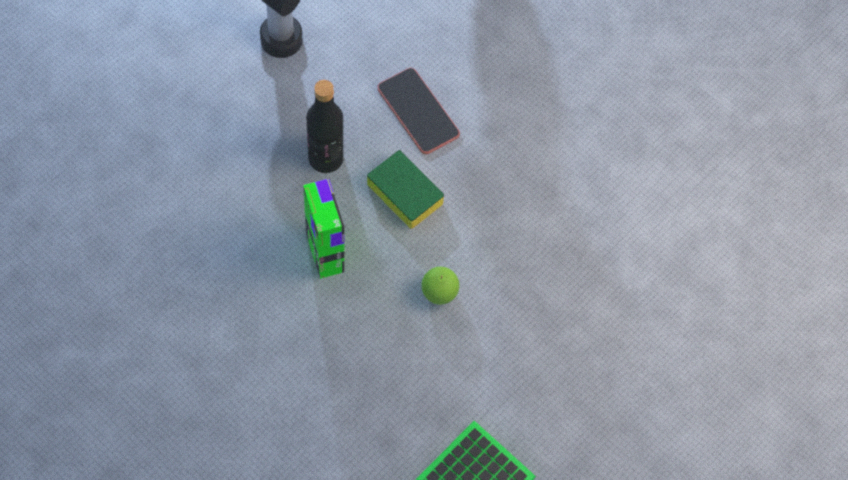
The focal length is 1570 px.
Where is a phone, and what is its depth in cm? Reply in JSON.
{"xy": [418, 111], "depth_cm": 269.2}
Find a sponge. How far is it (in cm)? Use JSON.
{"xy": [405, 189], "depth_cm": 259.7}
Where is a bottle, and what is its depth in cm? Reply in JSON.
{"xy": [325, 130], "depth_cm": 251.3}
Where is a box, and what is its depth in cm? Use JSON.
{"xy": [324, 228], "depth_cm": 240.2}
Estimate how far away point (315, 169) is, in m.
2.642
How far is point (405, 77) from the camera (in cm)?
271.9
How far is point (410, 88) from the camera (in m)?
2.710
